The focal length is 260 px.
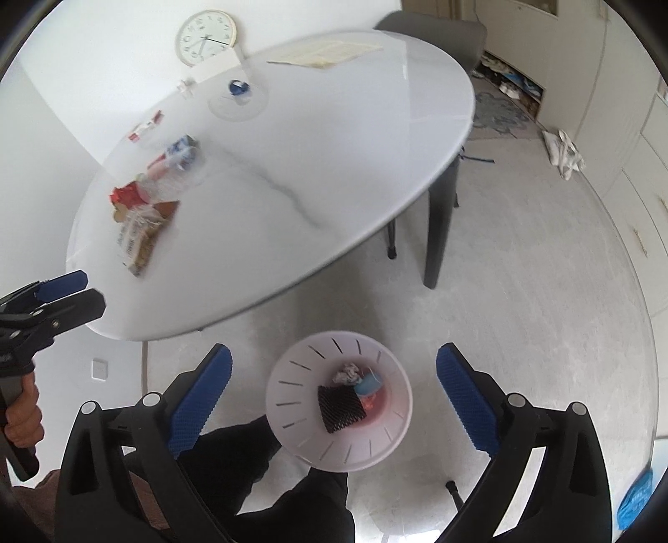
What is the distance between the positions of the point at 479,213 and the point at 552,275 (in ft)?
1.532

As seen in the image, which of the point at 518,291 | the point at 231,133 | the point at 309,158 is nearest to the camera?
the point at 309,158

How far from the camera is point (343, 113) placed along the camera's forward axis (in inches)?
13.73

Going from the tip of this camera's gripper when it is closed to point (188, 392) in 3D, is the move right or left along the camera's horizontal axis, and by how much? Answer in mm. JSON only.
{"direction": "left", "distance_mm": 50}

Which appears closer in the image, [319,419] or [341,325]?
[319,419]

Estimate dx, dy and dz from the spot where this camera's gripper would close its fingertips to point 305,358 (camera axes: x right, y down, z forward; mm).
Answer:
(-55, 127, 363)

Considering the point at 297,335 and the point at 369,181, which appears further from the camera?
the point at 297,335

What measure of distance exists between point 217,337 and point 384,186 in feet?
3.519

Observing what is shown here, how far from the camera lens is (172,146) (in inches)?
14.87

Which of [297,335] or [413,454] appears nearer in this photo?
[413,454]

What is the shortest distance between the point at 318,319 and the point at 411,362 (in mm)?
399

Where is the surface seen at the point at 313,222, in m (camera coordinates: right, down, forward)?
(-0.021, -0.057, 0.268)

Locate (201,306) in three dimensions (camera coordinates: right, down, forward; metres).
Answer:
(-0.143, 0.034, 0.255)

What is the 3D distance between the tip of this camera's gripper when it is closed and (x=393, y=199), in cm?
18.6

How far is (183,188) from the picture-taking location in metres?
0.360

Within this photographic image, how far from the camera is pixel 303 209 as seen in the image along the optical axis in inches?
10.95

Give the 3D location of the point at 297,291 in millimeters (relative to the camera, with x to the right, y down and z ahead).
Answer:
(-150, 66, 1089)

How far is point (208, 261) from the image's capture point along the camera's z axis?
0.279 metres

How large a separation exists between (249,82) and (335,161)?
19.09 inches

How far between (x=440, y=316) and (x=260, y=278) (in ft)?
2.746

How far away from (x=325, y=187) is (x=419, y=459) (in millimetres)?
934

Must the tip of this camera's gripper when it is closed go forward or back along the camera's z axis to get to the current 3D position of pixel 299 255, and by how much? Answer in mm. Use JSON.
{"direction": "forward", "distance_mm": 125}

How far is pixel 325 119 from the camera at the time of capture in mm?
349

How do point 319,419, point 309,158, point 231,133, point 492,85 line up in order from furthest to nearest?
point 492,85 → point 319,419 → point 231,133 → point 309,158

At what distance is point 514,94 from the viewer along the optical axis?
133.7 cm

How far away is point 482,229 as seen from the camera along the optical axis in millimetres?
1024

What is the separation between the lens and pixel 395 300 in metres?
0.986
